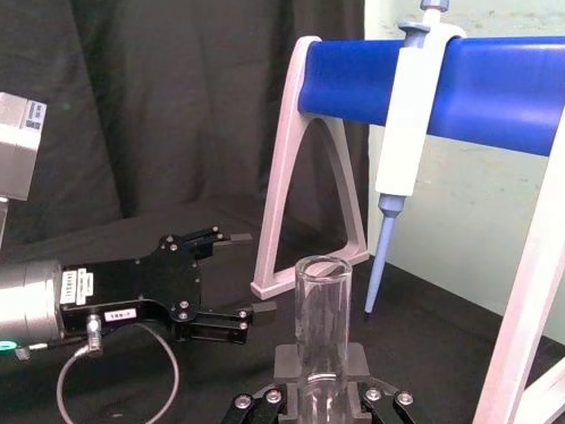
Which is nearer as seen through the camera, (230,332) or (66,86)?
(230,332)

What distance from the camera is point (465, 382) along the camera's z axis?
38.9 centimetres

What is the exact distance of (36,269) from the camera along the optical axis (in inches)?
11.98

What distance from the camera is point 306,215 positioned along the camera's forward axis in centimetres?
95.1

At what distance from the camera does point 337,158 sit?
527mm

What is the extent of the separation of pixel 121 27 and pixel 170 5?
3.22 inches

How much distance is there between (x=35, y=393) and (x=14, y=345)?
12.1 centimetres

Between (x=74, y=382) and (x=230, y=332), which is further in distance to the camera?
(x=74, y=382)

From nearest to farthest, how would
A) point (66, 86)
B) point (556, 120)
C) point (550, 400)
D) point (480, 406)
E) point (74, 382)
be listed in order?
point (556, 120), point (480, 406), point (550, 400), point (74, 382), point (66, 86)

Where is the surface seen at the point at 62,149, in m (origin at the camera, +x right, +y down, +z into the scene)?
(-0.322, -0.092, 0.656)

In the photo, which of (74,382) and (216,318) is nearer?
(216,318)

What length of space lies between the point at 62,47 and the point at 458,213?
2.326 feet

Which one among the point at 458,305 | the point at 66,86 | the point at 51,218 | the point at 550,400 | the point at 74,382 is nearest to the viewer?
the point at 550,400

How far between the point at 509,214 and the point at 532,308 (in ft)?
1.791

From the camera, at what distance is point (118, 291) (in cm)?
31.6

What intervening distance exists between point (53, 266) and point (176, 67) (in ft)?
1.586

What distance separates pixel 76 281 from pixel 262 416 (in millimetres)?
234

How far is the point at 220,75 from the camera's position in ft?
2.465

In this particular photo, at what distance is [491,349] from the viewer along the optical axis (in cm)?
42.2

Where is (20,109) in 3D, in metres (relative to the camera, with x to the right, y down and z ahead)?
(-0.133, -0.052, 0.226)

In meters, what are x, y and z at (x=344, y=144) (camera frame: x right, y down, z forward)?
(0.072, -0.078, 0.521)

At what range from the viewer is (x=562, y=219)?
0.250 m

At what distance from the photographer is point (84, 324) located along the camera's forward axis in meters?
0.310
